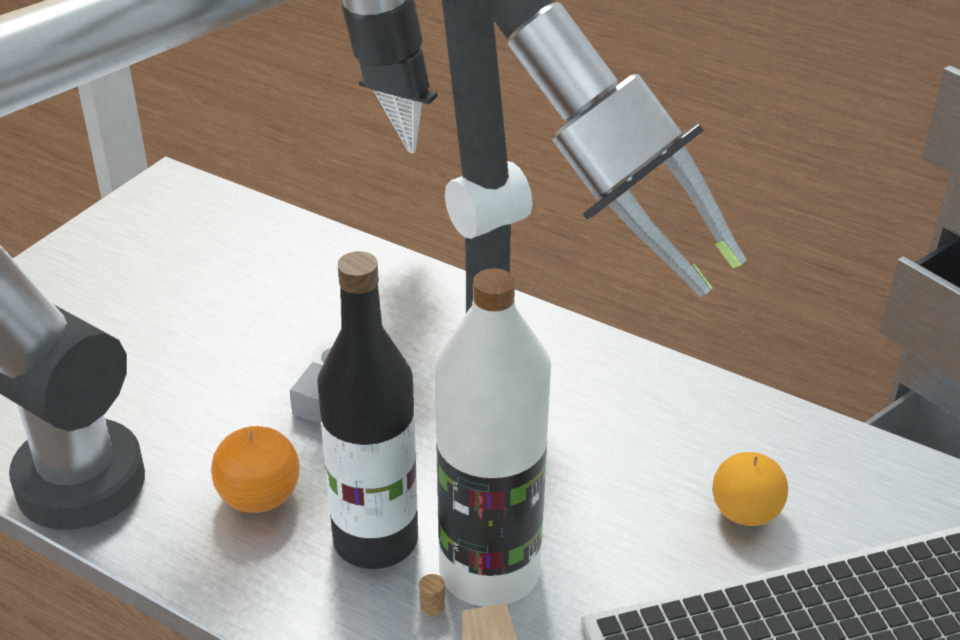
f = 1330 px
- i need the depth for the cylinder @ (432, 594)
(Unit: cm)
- 108.6 cm
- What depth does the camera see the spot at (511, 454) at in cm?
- 100.1 cm
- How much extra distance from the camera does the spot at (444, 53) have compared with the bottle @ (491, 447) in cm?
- 240.8 cm
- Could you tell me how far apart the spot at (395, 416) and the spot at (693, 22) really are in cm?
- 272.4 cm
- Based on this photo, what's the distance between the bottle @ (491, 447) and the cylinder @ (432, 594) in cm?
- 16.7 cm
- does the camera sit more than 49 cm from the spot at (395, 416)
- yep
